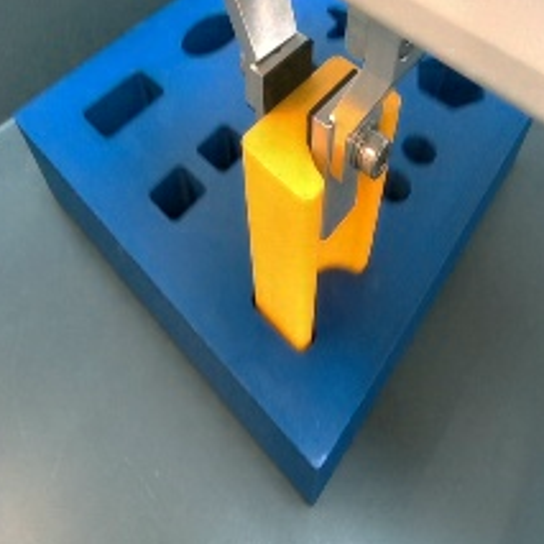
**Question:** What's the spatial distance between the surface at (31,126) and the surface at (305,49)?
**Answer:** As the crow flies, the surface at (31,126) to the surface at (305,49) is 17.9 cm.

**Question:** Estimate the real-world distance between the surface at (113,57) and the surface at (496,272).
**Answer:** The estimated distance from the surface at (496,272) to the surface at (113,57) is 25.9 cm.

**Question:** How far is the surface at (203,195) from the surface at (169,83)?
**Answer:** The distance separating the surface at (203,195) and the surface at (169,83) is roughly 7.0 cm.

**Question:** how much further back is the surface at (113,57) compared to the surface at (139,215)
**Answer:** Relative to the camera, the surface at (113,57) is deeper than the surface at (139,215) by 6.0 cm.

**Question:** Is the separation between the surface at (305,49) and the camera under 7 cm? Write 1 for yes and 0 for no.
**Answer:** 0

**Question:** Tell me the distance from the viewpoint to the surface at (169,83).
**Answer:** The range from the camera to the surface at (169,83) is 24.3 cm.

